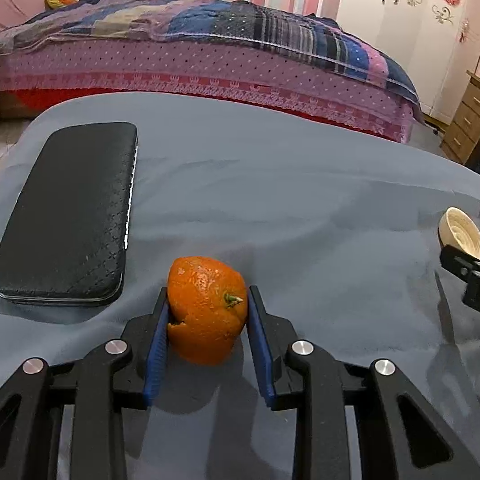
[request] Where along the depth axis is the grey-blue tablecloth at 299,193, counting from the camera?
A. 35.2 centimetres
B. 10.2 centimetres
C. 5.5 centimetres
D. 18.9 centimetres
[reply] D
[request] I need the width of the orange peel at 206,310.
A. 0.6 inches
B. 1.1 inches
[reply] B
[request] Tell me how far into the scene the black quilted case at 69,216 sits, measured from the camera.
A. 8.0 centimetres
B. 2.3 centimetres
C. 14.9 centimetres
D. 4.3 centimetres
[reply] C
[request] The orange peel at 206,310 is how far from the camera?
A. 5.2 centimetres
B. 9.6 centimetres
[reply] B
